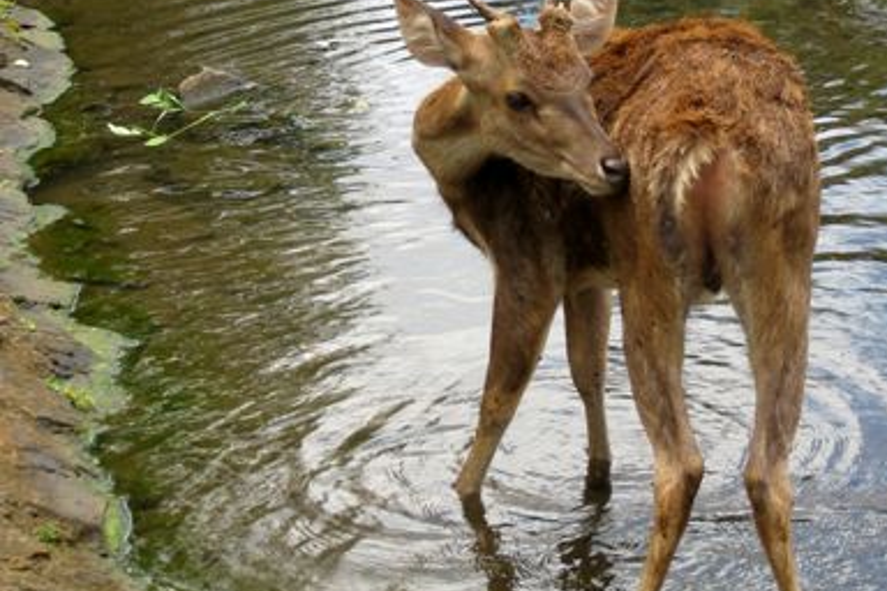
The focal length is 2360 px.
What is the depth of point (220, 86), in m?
9.12
